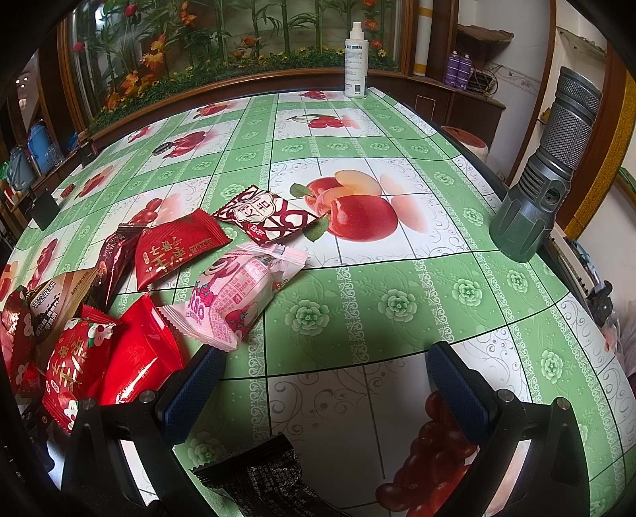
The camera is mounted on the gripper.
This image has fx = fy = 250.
Input: In this picture, how far from the camera is pixel (281,90)?
Output: Roughly 43.5 cm
Input: In this picture, how far from the camera is pixel (412,224)?
Output: Roughly 16.7 cm
Input: In this picture, how far from the camera is pixel (375,137)?
Output: Roughly 26.2 cm
